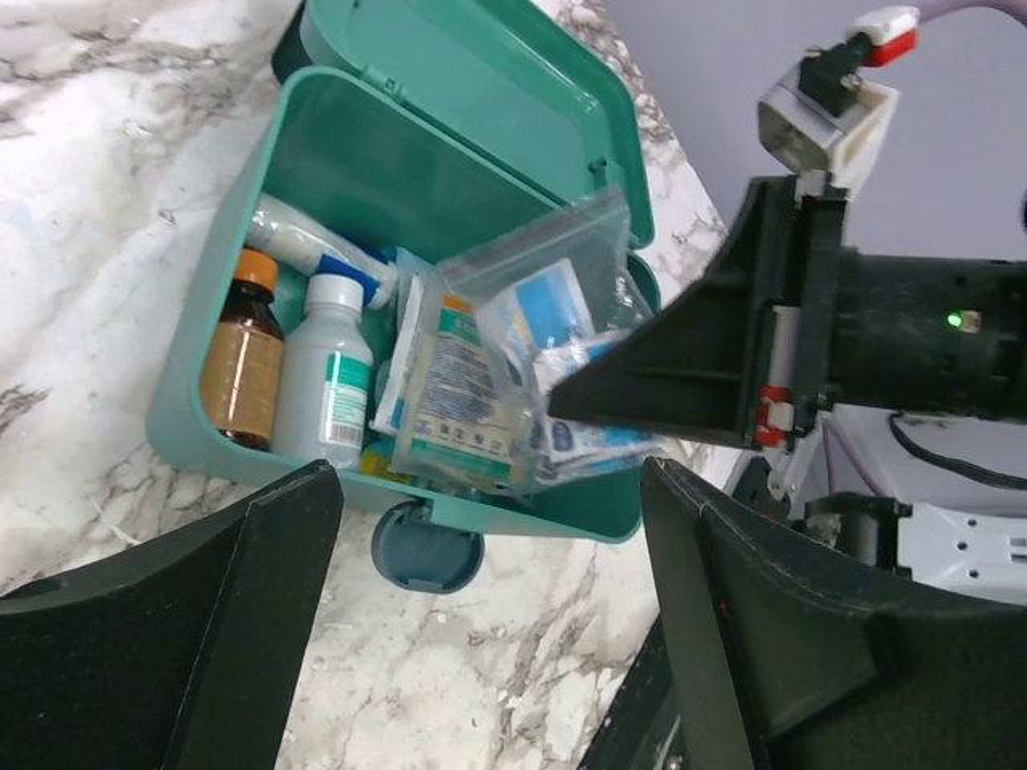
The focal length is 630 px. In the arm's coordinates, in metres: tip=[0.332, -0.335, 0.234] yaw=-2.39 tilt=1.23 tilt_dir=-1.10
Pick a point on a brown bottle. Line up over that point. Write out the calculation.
Brown bottle: at (244, 356)
Going straight down, the gripper lands at: (237, 519)
Offset right in the image: about -0.016 m
Offset up in the image: about 0.069 m
Image right, in the arm's axes = (cos(yaw), sin(yaw)) = (cos(-2.39), sin(-2.39)) = (-0.731, -0.683)
Image up, in the arm's axes = (-sin(yaw), cos(yaw)) = (0.683, -0.731)
Move = offset right * image right + offset up * image up = -0.016 * (-0.731, -0.683) + 0.069 * (0.683, -0.731) = (0.059, -0.040) m
Target = tip + move = (0.332, -0.335) + (0.059, -0.040) = (0.391, -0.375) m
Length of the move = sqrt(0.059^2 + (-0.040)^2) = 0.071 m
Lined up already (within 0.02 m)? 0.071 >= 0.02, so no
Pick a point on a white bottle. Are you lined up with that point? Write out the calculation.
White bottle: at (326, 364)
Going straight down, the gripper lands at: (237, 519)
Offset right in the image: about 0.021 m
Offset up in the image: about 0.072 m
Image right, in the arm's axes = (cos(yaw), sin(yaw)) = (cos(-2.39), sin(-2.39)) = (-0.731, -0.683)
Image up, in the arm's axes = (-sin(yaw), cos(yaw)) = (0.683, -0.731)
Move = offset right * image right + offset up * image up = 0.021 * (-0.731, -0.683) + 0.072 * (0.683, -0.731) = (0.034, -0.067) m
Target = tip + move = (0.332, -0.335) + (0.034, -0.067) = (0.366, -0.402) m
Length of the move = sqrt(0.034^2 + (-0.067)^2) = 0.075 m
Lined up (within 0.02 m)? 0.075 >= 0.02, so no
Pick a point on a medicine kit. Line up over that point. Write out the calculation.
Medicine kit: at (434, 127)
Going straight down, the gripper lands at: (237, 519)
Offset right in the image: about 0.035 m
Offset up in the image: about 0.169 m
Image right, in the arm's axes = (cos(yaw), sin(yaw)) = (cos(-2.39), sin(-2.39)) = (-0.731, -0.683)
Image up, in the arm's axes = (-sin(yaw), cos(yaw)) = (0.683, -0.731)
Move = offset right * image right + offset up * image up = 0.035 * (-0.731, -0.683) + 0.169 * (0.683, -0.731) = (0.090, -0.147) m
Target = tip + move = (0.332, -0.335) + (0.090, -0.147) = (0.422, -0.482) m
Length of the move = sqrt(0.090^2 + (-0.147)^2) = 0.172 m
Lined up already (within 0.02 m)? 0.172 >= 0.02, so no
